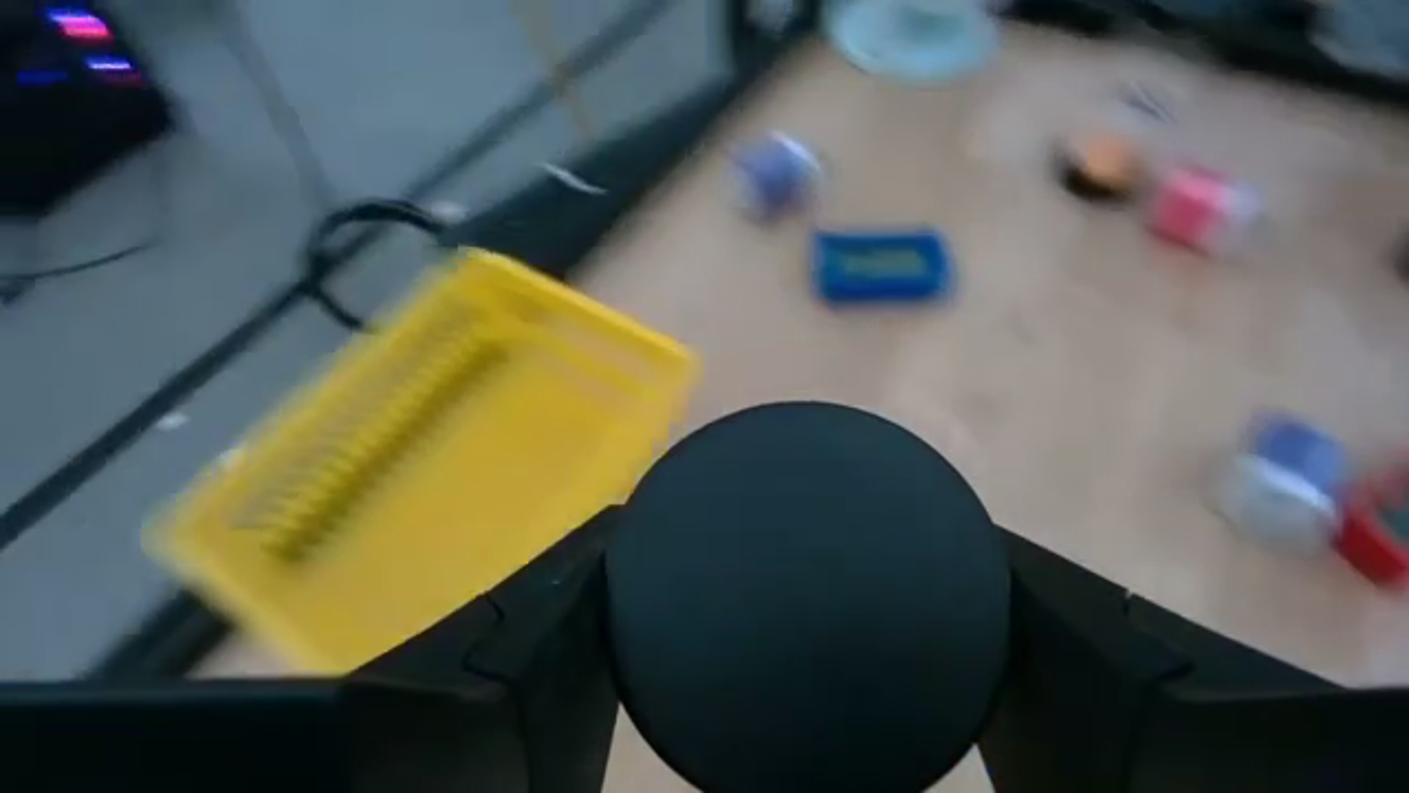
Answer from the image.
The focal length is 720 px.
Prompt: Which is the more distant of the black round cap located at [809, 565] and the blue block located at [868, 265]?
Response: the blue block

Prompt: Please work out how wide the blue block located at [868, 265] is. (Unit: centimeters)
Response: ~3.1 cm

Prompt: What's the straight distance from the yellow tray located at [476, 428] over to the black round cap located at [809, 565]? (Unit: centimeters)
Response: ~25.2 cm

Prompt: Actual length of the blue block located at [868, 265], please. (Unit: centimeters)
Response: ~6.2 cm

